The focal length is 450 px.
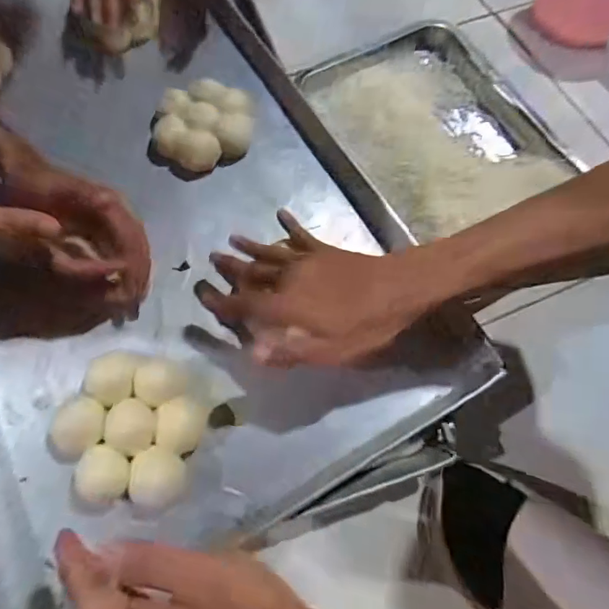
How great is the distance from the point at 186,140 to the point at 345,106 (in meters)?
0.226

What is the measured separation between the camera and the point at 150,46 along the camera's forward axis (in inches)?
19.61

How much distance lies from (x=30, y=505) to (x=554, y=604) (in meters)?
0.422

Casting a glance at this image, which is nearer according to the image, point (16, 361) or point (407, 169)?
point (16, 361)

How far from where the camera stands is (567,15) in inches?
25.75

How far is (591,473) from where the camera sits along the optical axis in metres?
0.528

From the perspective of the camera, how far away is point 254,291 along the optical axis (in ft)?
1.301

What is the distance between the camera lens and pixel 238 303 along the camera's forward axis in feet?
1.318

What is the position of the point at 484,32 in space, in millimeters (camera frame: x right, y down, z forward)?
(250, -392, 662)

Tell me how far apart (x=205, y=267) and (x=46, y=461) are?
221mm

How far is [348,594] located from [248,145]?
0.438 meters

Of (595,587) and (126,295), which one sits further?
(595,587)

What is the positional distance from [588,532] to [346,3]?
1144 millimetres

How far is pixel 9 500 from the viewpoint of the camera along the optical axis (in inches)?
13.72

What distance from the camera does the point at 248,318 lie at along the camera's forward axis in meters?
0.403

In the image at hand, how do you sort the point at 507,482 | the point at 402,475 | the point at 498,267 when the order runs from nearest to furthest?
1. the point at 498,267
2. the point at 402,475
3. the point at 507,482

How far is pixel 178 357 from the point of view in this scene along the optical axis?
0.410 m

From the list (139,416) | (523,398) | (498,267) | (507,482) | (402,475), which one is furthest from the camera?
(523,398)

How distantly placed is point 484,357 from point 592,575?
180 mm

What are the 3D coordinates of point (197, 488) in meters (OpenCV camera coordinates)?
(-0.092, 0.149, 0.382)

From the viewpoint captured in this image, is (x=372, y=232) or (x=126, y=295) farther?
(x=372, y=232)

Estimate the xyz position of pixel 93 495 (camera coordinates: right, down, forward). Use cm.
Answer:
(-17.1, 15.1, 35.4)

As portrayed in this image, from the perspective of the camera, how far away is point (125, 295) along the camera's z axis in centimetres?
38.1
